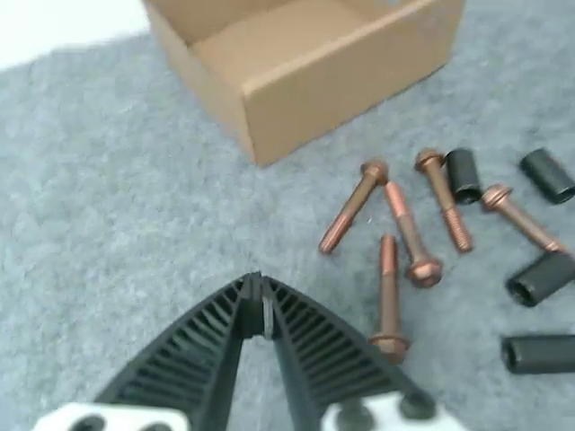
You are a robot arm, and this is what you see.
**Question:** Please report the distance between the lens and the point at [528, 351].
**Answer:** About 19.4 cm

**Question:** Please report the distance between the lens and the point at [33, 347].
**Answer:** About 23.5 cm

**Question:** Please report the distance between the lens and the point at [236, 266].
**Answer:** About 25.3 cm

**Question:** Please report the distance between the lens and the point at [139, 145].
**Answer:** About 32.4 cm

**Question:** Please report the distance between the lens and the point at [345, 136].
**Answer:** About 30.9 cm

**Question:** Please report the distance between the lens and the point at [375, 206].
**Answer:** About 27.0 cm

